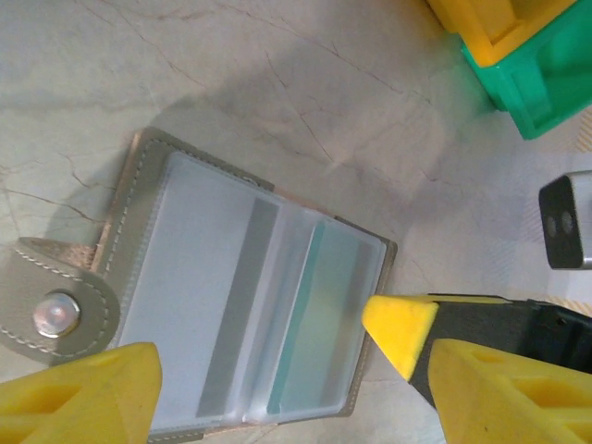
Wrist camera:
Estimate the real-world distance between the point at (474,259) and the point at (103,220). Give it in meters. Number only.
0.320
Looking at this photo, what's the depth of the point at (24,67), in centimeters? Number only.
9.4
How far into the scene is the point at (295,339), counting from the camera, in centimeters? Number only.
16.4
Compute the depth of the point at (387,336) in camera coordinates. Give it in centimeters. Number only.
16.2
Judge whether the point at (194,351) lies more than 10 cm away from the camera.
Yes
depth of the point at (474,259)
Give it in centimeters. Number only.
33.3
